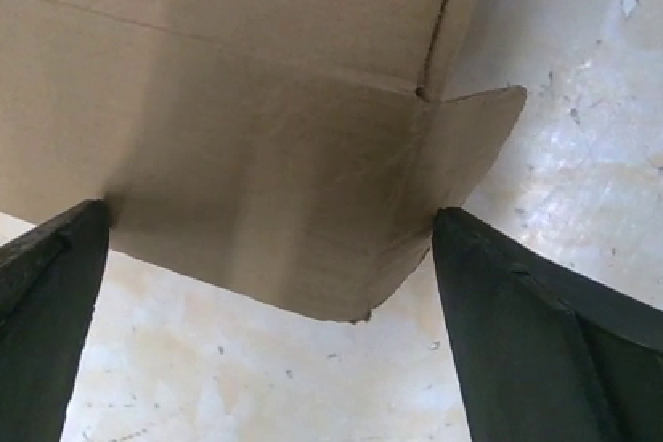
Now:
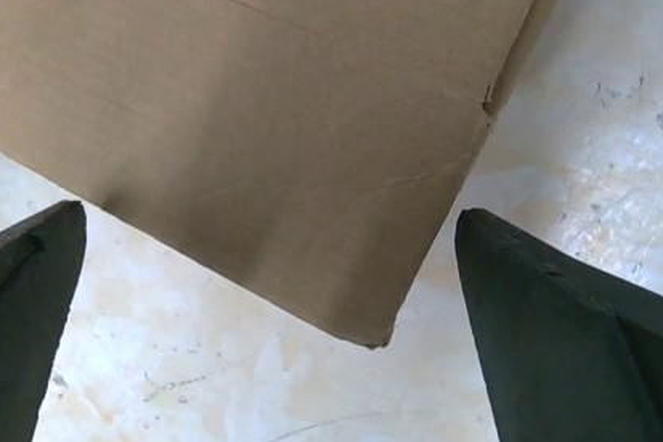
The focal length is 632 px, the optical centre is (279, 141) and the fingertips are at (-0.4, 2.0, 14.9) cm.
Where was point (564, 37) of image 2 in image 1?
[466, 39]
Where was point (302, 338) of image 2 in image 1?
[239, 378]
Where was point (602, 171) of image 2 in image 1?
[522, 174]
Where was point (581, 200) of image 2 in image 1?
[505, 205]
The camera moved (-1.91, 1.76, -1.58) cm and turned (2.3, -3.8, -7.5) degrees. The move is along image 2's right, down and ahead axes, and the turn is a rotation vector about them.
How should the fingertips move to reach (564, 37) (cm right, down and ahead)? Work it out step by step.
Match in image 1: (466, 39)
Lens distortion: small
Corrected for the turn = (466, 39) rotated by (-2.3, 3.8, 7.5) degrees = (522, 91)
Disparity in y = 91 - 37 = 54 px
Pixels from centre = 91 - 141 = -50 px
Depth = (focal length * move down - pixels from centre * move ahead) / disparity = (632 * 1.76 - (-50) * (-1.58)) / 54 = (1112.32 - 79) / 54 = 1033.32 / 54 = 19.1 cm
Right of the camera = (x - centre x) * depth / focal length = (564 - 279) * 19.1 / 632 = 8.6 cm
Down from the camera = (y - centre y) * depth / focal length = (37 - 141) * 19.1 / 632 = -3.1 cm
From the fingertips = (right, down, depth) - fingertips = (8.6, -3.1, 19.1) - (-0.4, 2.0, 14.9) = (9.0, -5.1, 4.2) cm
Between the fingers? no
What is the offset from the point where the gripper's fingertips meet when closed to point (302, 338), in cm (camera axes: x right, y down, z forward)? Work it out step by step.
Match in image 1: (239, 378)
Lens distortion: small
Corrected for the turn = (239, 378) rotated by (-2.3, 3.8, 7.5) degrees = (248, 402)
Disparity in y = 402 - 338 = 64 px
Pixels from centre = 402 - 141 = 261 px
Depth = (focal length * move down - pixels from centre * move ahead) / disparity = (632 * 1.76 - 261 * (-1.58)) / 64 = (1112.32 - (-412.38)) / 64 = 1524.7 / 64 = 23.8 cm
Right of the camera = (x - centre x) * depth / focal length = (302 - 279) * 23.8 / 632 = 0.9 cm
Down from the camera = (y - centre y) * depth / focal length = (338 - 141) * 23.8 / 632 = 7.4 cm
From the fingertips = (right, down, depth) - fingertips = (0.9, 7.4, 23.8) - (-0.4, 2.0, 14.9) = (1.3, 5.4, 8.9) cm
Between the fingers? no
